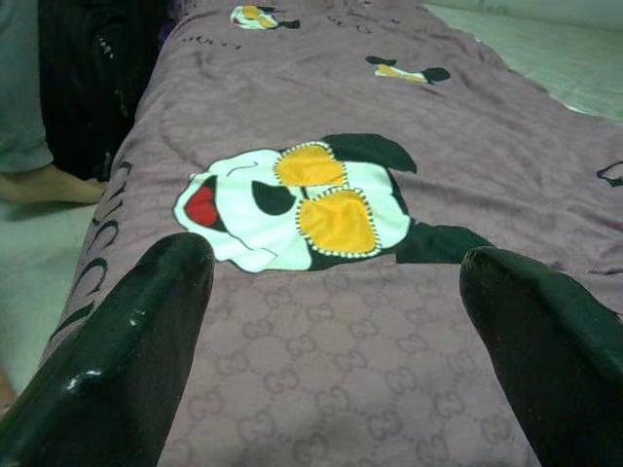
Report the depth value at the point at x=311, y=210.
Close to 12.6 inches.

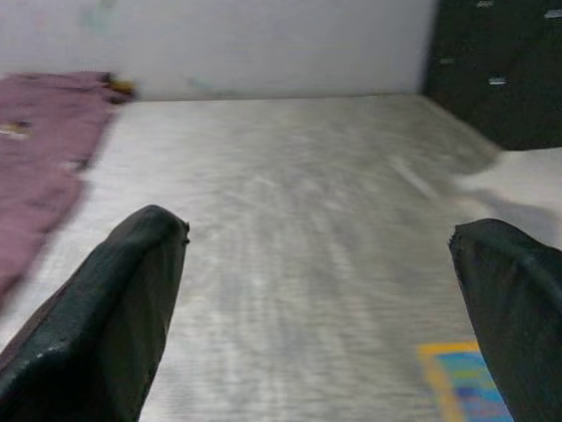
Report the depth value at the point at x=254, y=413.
Close to 18.9 inches.

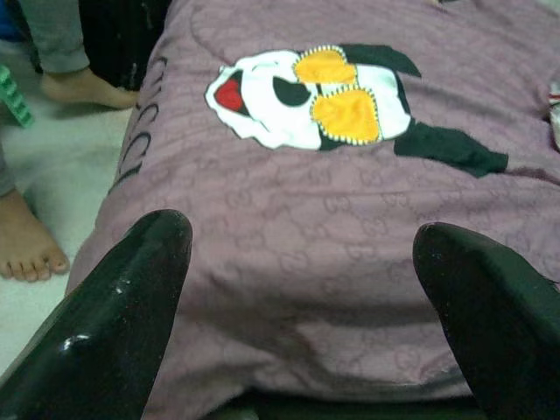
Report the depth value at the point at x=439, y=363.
Close to 7.7 inches.

